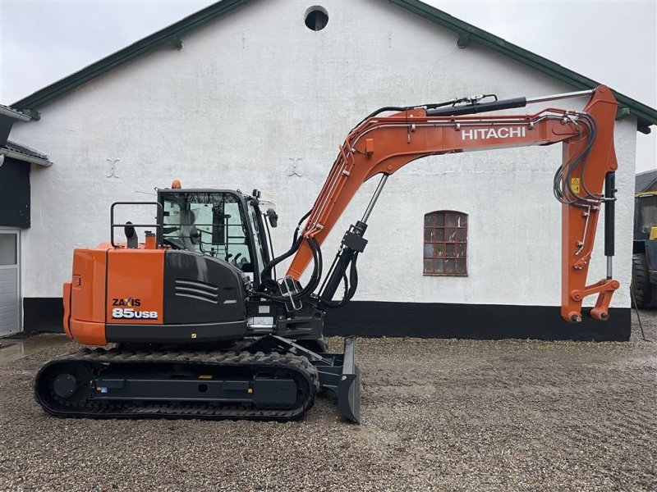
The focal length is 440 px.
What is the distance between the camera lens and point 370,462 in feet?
12.3

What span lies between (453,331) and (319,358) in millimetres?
4147

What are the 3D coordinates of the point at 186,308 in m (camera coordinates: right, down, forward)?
(-1.48, 0.65, 4.61)

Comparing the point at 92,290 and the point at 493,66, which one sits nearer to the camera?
the point at 92,290

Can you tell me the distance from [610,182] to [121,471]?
5447 millimetres

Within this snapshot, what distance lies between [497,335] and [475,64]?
5286 mm

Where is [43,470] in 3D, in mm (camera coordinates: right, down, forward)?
(-2347, 1853, 3654)

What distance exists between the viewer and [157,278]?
15.0ft

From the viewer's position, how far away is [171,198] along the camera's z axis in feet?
16.2

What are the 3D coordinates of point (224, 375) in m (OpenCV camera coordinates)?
(-1.11, 1.39, 4.71)

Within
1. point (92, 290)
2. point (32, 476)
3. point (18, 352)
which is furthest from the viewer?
point (18, 352)

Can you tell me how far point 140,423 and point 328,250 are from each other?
486 centimetres

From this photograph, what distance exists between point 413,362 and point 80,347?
5.83 m

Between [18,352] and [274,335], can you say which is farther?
[18,352]

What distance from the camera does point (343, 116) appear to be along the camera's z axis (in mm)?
8680

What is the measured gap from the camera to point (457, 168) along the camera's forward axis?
28.1 ft

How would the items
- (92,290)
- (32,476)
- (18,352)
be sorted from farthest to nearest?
(18,352) → (92,290) → (32,476)

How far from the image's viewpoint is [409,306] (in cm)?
859

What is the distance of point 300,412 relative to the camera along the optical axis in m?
4.57

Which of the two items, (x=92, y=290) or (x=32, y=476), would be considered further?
(x=92, y=290)

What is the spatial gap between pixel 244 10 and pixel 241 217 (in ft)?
18.9

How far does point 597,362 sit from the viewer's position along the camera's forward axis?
7.04 meters

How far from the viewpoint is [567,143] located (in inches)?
189
